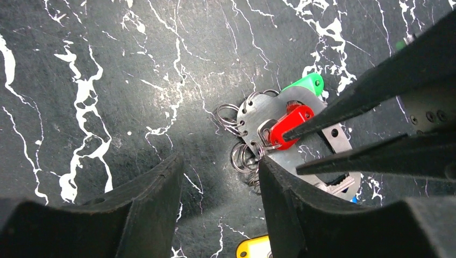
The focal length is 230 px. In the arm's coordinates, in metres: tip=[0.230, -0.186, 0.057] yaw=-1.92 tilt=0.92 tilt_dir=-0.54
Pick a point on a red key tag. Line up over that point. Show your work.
Red key tag: pixel (301, 114)
Spot straight below the gripper: (207, 154)
Offset right in the image ≈ 0.077 m
Offset up in the image ≈ 0.033 m
Image right, in the arm's axes = (cos(yaw), sin(yaw)) = (cos(-1.92), sin(-1.92)) = (-0.342, -0.940)
Image up, in the arm's axes = (-sin(yaw), cos(yaw)) = (0.940, -0.342)
Move = offset right · image right + offset up · image up = 0.077 · (-0.342, -0.940) + 0.033 · (0.940, -0.342) = (0.005, -0.084) m
Target = tip + move = (0.230, -0.186) + (0.005, -0.084) = (0.235, -0.270) m
Length of the move = √(0.005² + (-0.084)²) = 0.084 m
Already lined up (within 0.02 m)? 0.084 ≥ 0.02, so no
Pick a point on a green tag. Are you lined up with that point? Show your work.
Green tag: pixel (312, 83)
Spot straight below the gripper: (207, 154)
Offset right in the image ≈ 0.093 m
Offset up in the image ≈ 0.063 m
Image right, in the arm's axes = (cos(yaw), sin(yaw)) = (cos(-1.92), sin(-1.92)) = (-0.342, -0.940)
Image up, in the arm's axes = (-sin(yaw), cos(yaw)) = (0.940, -0.342)
Move = offset right · image right + offset up · image up = 0.093 · (-0.342, -0.940) + 0.063 · (0.940, -0.342) = (0.027, -0.109) m
Target = tip + move = (0.230, -0.186) + (0.027, -0.109) = (0.257, -0.295) m
Length of the move = √(0.027² + (-0.109)²) = 0.112 m
Lined up (within 0.02 m)? 0.112 ≥ 0.02, so no
